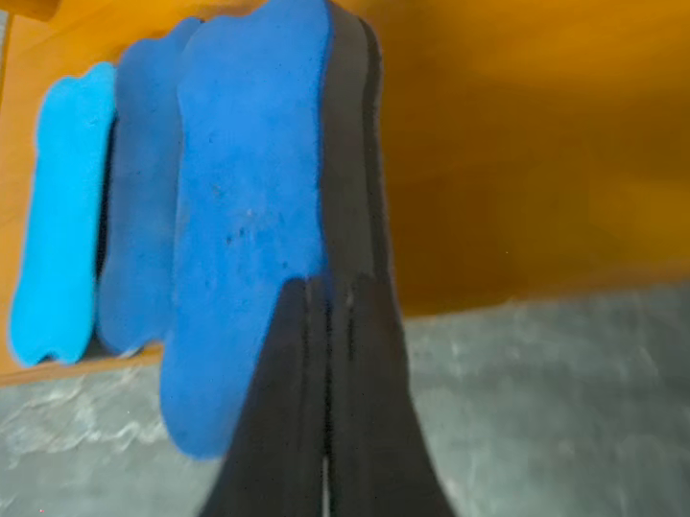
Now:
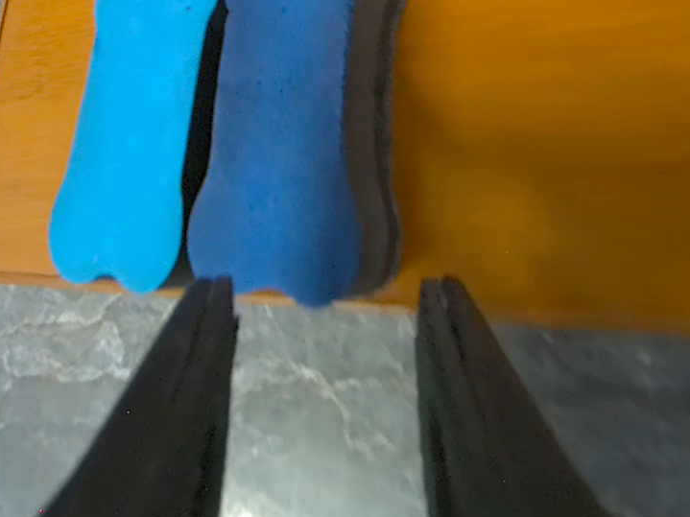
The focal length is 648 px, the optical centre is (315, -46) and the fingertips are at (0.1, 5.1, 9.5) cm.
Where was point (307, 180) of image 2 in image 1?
[170, 242]
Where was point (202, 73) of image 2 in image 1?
[104, 173]
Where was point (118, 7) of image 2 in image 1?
[50, 132]
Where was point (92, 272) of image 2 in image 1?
[40, 354]
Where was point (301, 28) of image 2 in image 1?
[164, 121]
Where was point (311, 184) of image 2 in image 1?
[173, 245]
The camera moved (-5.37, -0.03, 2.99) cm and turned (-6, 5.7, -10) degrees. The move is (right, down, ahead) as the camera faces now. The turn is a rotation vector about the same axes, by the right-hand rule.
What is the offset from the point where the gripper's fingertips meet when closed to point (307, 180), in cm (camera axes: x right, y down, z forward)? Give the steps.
Match in image 1: (170, 242)
Lens distortion: small
Without the rotation = (170, 242) rotated by (6, -5.7, 10) degrees = (66, 137)
Shift in x = 66 - 307 = -241 px
Pixels from centre = 66 - 315 = -249 px
Depth = (focal length × move right - pixels from centre × move ahead) / shift = (648 × (-5.37) - (-249) × 2.99) / (-241) = (-3479.76 - (-744.51)) / (-241) = -2735.25 / (-241) = 11.3 cm
Right of the camera ≈ -0.2 cm
Down from the camera ≈ 3.7 cm
Offset = (right, down, depth) - fingertips = (-0.2, 3.7, 11.3) - (0.1, 5.1, 9.5) = (-0.3, -1.4, 1.8) cm
If I closed now, would that point be between the fingertips? no
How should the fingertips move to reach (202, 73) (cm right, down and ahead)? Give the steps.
Match in image 1: (104, 173)
Lens distortion: small
Without the rotation = (104, 173) rotated by (6, -5.7, 10) degrees = (7, 62)
Shift in x = 7 - 202 = -195 px
Pixels from centre = 7 - 315 = -308 px
Depth = (focal length × move right - pixels from centre × move ahead) / shift = (648 × (-5.37) - (-308) × 2.99) / (-195) = (-3479.76 - (-920.92)) / (-195) = -2558.84 / (-195) = 13.1 cm
Right of the camera ≈ -2.3 cm
Down from the camera ≈ 2.2 cm
Offset = (right, down, depth) - fingertips = (-2.3, 2.2, 13.1) - (0.1, 5.1, 9.5) = (-2.4, -2.9, 3.6) cm
If I closed now, would that point be between the fingertips? no
